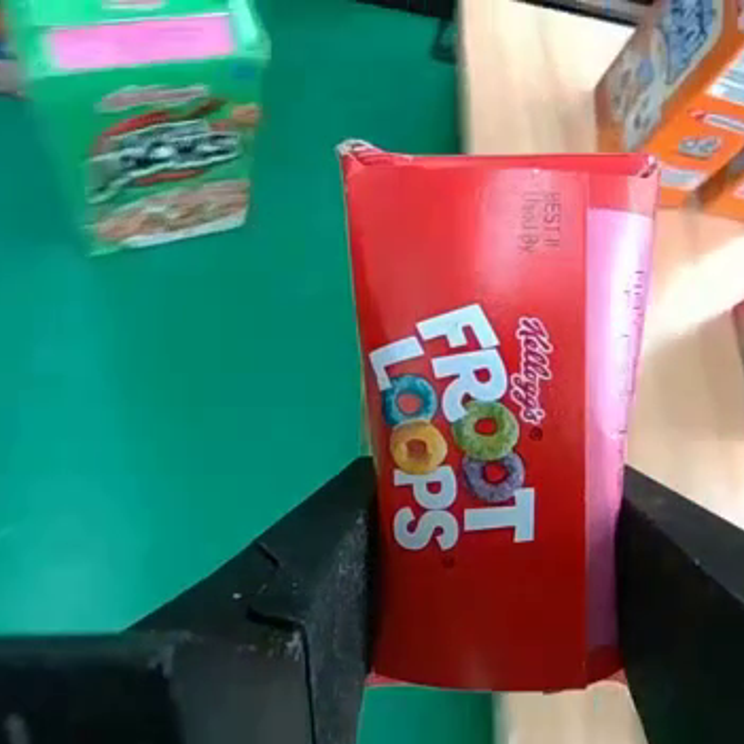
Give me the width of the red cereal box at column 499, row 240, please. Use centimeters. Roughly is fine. around 3 cm
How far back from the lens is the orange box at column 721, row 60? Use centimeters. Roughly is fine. around 26 cm
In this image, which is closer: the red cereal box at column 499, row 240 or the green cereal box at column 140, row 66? the red cereal box
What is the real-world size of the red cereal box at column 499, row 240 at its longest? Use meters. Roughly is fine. around 0.07 m
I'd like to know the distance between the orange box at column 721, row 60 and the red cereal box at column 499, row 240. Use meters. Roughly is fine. around 0.23 m
